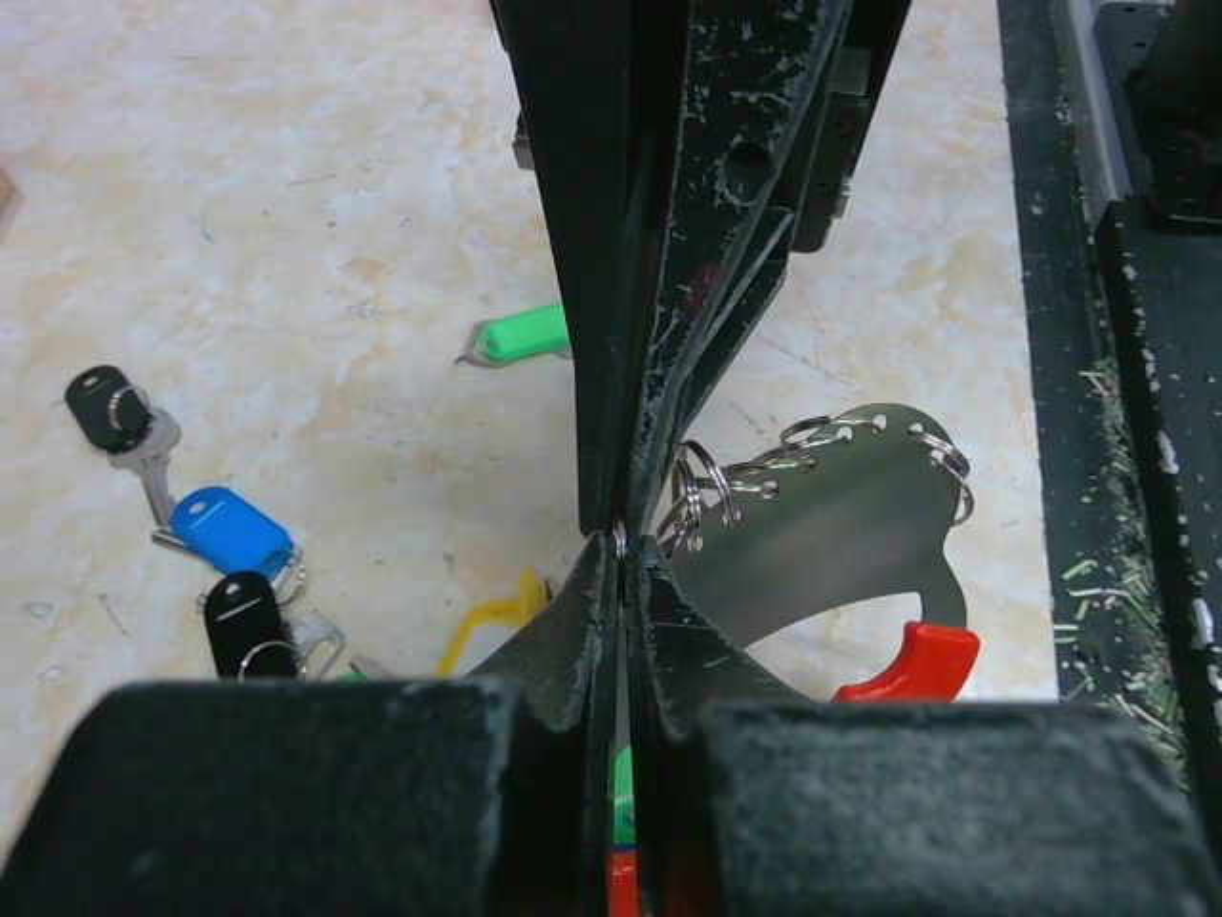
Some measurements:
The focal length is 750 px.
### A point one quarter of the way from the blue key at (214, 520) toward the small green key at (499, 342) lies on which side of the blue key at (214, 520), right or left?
right

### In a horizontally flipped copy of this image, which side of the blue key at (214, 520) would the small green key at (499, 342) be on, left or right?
left

